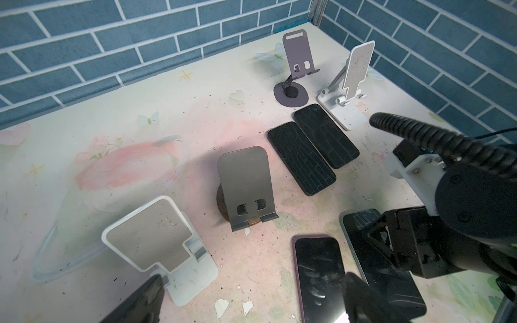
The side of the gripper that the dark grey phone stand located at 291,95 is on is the right.
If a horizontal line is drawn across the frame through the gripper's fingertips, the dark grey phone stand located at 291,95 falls above it.
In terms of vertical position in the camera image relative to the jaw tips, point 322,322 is further down.
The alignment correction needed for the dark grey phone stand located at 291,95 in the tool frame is 3.6 in right and 1.9 in up.
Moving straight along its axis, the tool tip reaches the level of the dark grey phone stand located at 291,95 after 15.3 in.
